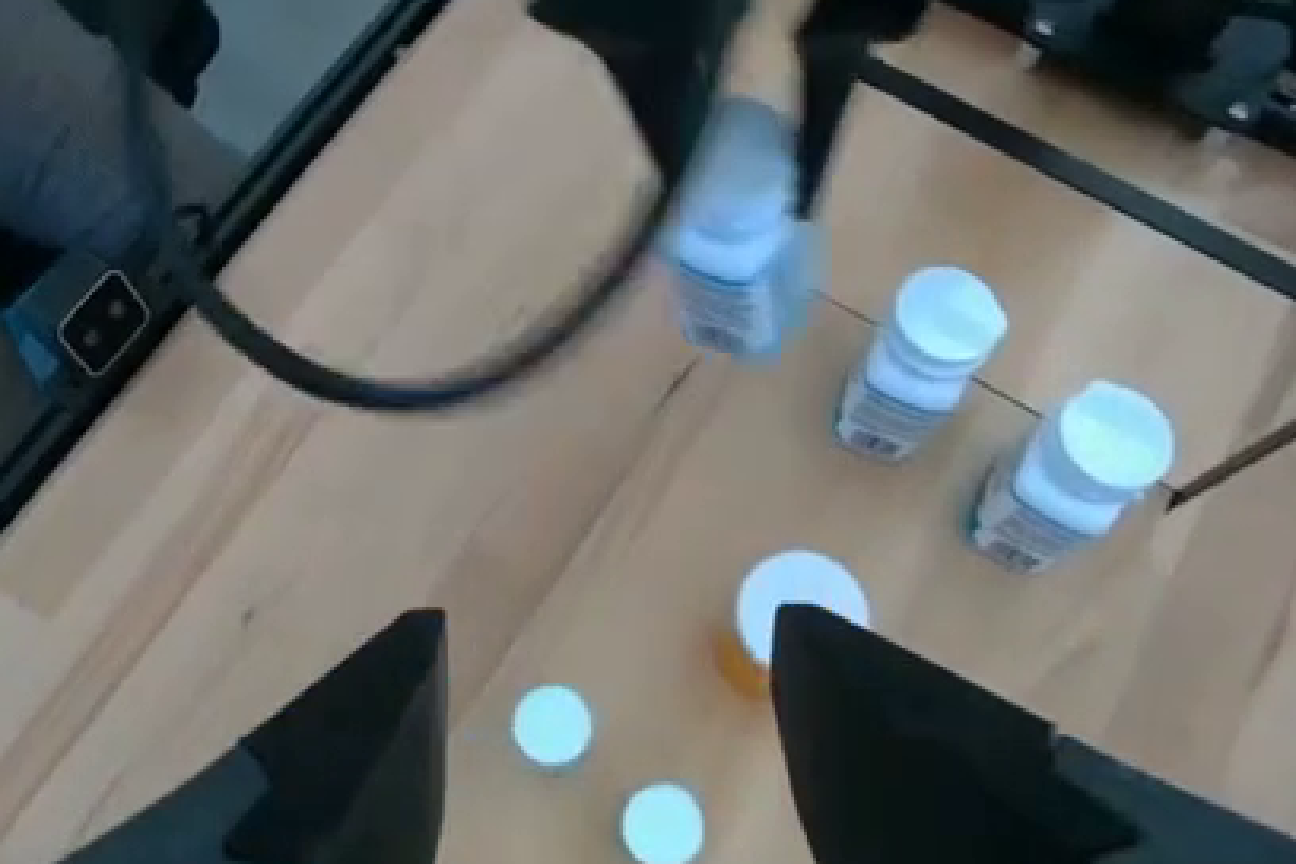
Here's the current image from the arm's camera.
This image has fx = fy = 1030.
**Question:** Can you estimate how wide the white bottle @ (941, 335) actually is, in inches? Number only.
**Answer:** 1.5

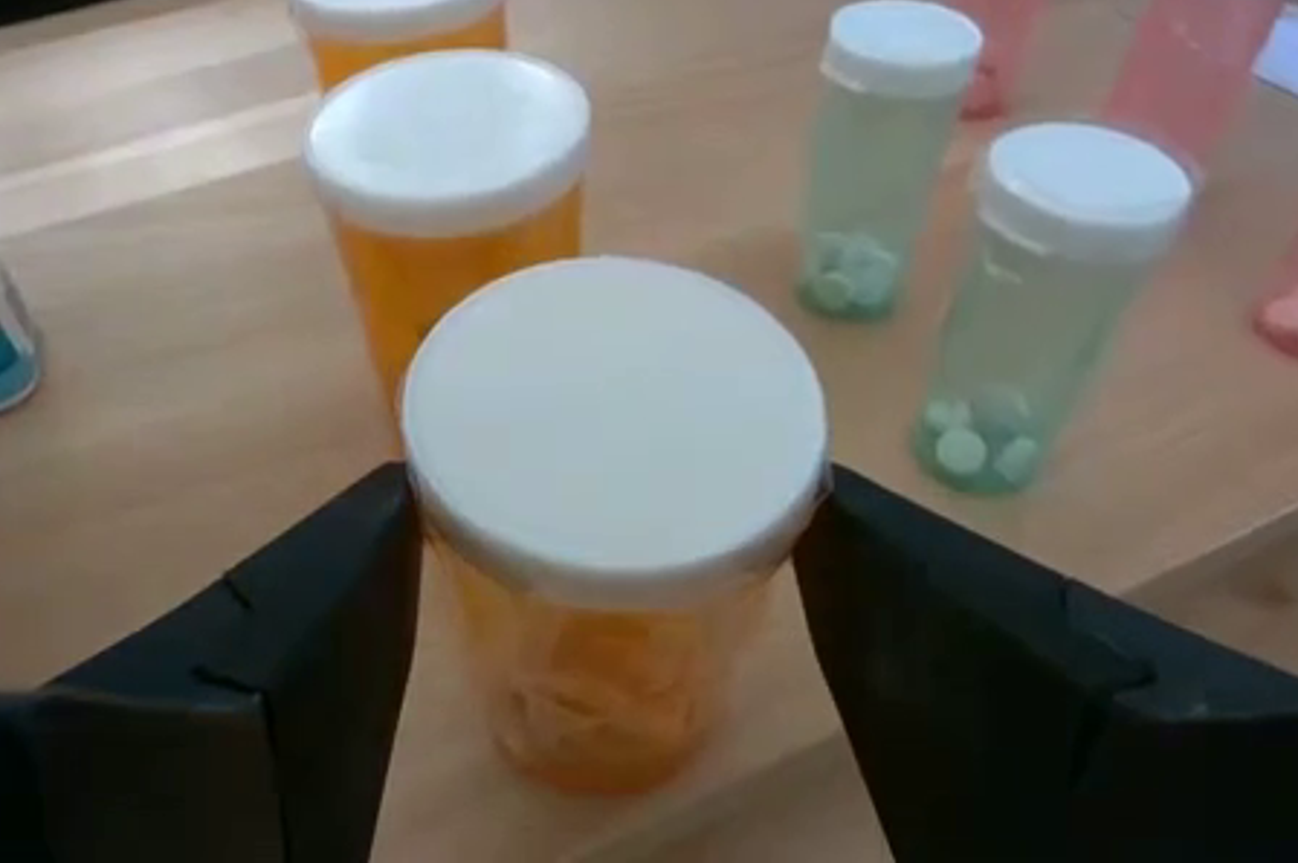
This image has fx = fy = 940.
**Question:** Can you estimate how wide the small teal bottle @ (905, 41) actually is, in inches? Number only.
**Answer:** 0.9

